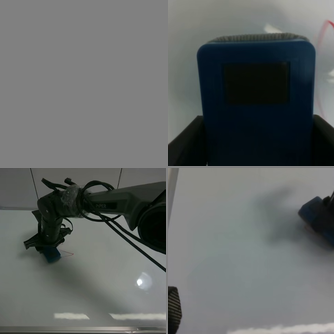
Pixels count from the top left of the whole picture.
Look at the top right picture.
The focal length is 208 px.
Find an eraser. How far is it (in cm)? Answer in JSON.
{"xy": [256, 114], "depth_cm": 9.8}
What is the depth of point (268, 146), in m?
0.101
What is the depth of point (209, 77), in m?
0.096
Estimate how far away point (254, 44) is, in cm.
9.3
